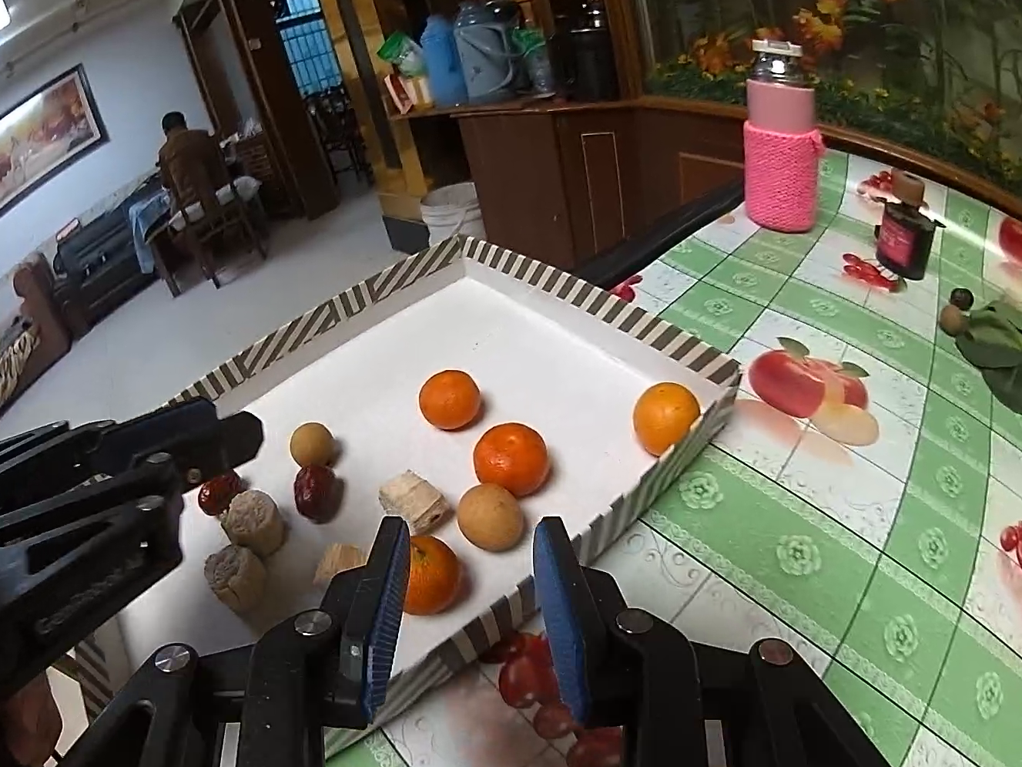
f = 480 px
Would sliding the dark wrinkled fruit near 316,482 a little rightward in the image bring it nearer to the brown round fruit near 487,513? yes
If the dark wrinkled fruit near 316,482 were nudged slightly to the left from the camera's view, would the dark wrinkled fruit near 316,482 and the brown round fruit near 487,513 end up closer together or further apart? further apart
